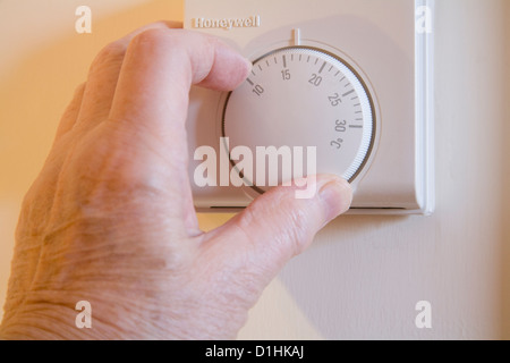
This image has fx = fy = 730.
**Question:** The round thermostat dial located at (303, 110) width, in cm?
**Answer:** 5.1

